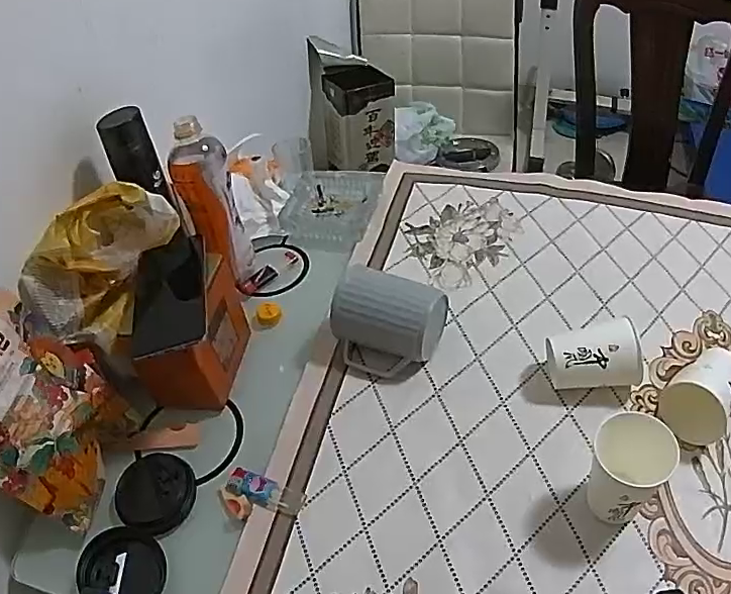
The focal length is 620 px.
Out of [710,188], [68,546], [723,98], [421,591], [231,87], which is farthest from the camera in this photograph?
[710,188]

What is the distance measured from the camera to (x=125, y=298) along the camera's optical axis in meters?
0.617

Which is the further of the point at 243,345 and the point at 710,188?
the point at 710,188

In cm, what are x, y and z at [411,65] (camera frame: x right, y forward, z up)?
(11.3, 151.5, 59.8)

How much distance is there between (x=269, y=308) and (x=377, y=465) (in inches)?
9.79

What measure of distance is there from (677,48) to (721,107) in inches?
7.18

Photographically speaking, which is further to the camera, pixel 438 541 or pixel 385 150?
pixel 385 150

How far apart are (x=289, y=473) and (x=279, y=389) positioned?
0.351 ft

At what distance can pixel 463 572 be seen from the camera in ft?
1.569

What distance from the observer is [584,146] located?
4.603 ft

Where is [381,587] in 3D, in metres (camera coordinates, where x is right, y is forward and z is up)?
(0.013, 0.476, -0.240)

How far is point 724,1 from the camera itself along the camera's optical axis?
43.83 inches

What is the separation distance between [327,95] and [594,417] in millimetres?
932

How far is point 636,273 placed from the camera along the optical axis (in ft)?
2.356

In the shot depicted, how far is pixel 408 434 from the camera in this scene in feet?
1.917

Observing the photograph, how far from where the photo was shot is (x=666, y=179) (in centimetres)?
137.7

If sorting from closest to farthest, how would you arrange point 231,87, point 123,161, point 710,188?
point 123,161 < point 231,87 < point 710,188

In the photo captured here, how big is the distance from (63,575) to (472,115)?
138.6 cm

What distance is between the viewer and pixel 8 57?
19.97 inches

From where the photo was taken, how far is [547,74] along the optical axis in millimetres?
2191

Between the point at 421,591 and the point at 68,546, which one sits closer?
the point at 421,591

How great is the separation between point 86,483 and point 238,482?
0.153 m

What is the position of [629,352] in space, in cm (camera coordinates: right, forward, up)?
(25.1, 55.4, -4.6)
